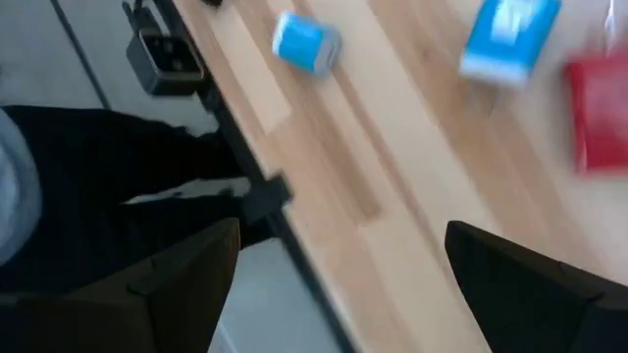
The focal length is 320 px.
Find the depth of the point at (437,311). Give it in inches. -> Maybe 8.9 inches.
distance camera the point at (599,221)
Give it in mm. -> 171 millimeters from the camera.
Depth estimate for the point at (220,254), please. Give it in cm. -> Maybe 8.9 centimeters.
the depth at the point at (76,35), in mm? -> 1355 millimeters or so.
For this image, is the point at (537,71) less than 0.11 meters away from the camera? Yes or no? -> No.
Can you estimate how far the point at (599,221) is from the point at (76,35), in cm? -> Just about 179.0 centimeters.
